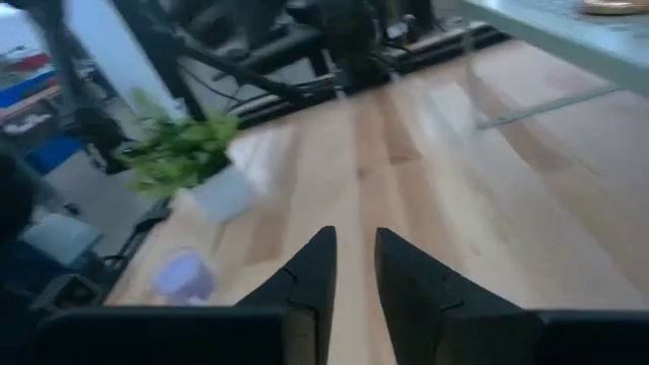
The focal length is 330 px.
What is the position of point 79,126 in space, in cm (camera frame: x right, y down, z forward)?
(-52.3, -12.5, 70.0)

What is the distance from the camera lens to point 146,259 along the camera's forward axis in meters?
0.440

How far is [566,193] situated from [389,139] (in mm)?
227

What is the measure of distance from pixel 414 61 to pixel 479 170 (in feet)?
1.184

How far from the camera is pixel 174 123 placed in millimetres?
368

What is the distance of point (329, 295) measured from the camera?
0.080 m

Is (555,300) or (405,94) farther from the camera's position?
(405,94)

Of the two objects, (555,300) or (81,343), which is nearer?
(81,343)

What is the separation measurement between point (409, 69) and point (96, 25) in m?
3.404

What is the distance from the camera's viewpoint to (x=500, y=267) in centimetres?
25.4

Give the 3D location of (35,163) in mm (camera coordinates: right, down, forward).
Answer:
(-2365, -173, 2685)

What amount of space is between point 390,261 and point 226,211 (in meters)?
0.378

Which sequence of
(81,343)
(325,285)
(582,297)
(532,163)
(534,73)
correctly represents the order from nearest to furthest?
(81,343), (325,285), (582,297), (532,163), (534,73)

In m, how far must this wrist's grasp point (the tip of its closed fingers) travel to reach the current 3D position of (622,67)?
0.137

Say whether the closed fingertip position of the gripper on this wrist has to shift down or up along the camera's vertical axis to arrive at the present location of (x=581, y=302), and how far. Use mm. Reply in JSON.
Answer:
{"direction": "down", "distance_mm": 58}

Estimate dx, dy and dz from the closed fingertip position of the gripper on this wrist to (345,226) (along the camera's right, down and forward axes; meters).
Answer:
(0.012, 0.026, 0.244)

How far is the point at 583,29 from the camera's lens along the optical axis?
0.572ft

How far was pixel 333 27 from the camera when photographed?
0.588 meters

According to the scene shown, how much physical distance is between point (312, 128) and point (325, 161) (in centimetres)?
13.1

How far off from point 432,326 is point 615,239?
26.1 cm

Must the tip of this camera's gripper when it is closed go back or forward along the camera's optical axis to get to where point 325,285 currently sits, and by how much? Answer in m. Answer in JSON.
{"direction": "back", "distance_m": 0.039}

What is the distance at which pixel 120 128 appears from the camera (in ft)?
2.478

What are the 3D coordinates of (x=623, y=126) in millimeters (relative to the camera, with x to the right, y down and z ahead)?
(298, -58, 326)

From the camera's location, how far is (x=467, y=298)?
61 millimetres

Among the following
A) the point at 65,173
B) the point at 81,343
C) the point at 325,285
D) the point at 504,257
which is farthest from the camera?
the point at 65,173

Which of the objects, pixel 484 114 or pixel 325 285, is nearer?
pixel 325 285

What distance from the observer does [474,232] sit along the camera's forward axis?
289 millimetres
